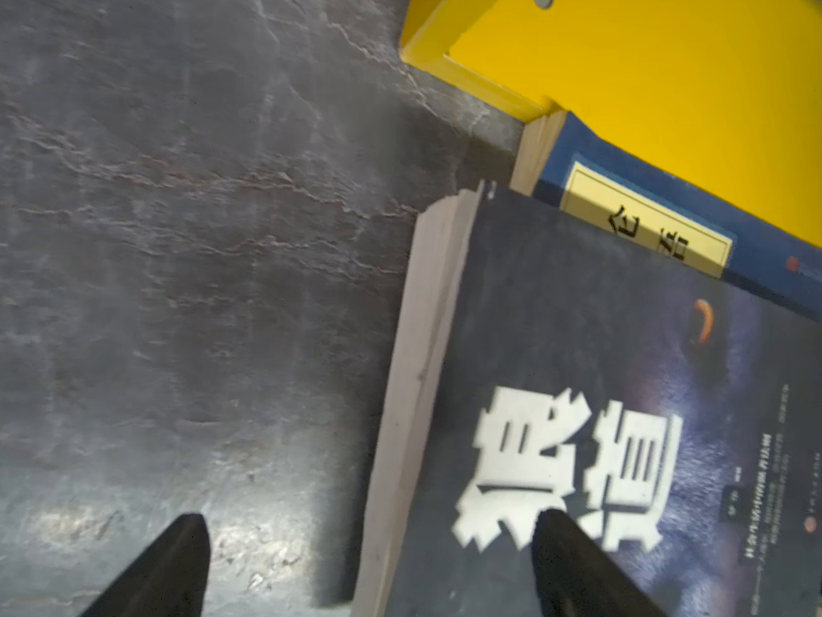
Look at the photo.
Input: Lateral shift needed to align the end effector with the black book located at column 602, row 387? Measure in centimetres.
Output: right: 8.1
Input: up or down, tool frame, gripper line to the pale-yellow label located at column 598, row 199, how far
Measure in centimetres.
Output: up: 4.7
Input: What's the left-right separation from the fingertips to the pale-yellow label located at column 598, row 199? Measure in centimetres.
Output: right: 8.8
